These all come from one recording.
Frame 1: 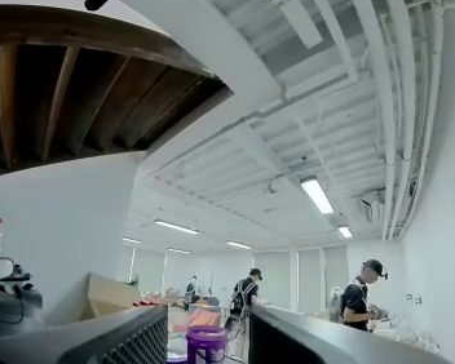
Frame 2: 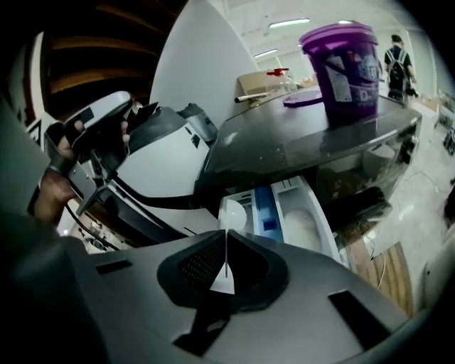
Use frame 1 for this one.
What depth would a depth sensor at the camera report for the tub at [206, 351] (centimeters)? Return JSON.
{"estimate_cm": 50}
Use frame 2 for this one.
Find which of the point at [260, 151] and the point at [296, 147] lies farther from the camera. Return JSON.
{"estimate": "point at [260, 151]"}
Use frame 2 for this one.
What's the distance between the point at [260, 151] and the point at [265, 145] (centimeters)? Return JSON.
{"estimate_cm": 2}
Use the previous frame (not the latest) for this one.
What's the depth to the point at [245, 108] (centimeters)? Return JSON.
{"estimate_cm": 139}
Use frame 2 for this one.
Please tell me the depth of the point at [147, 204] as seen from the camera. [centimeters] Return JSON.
{"estimate_cm": 40}
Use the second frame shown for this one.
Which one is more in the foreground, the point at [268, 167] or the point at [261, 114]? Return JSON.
{"estimate": "point at [268, 167]"}
